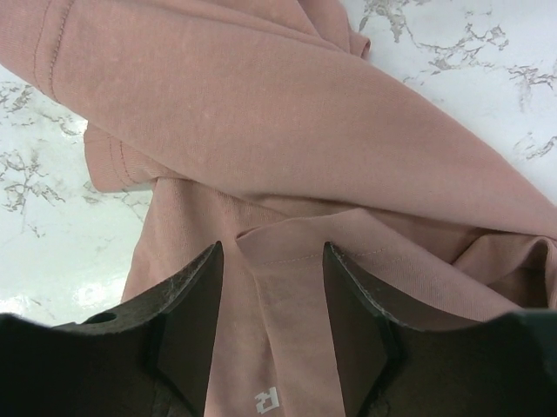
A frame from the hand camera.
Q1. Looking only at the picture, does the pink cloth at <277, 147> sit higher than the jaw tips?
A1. yes

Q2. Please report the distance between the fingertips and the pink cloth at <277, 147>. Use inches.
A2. 2

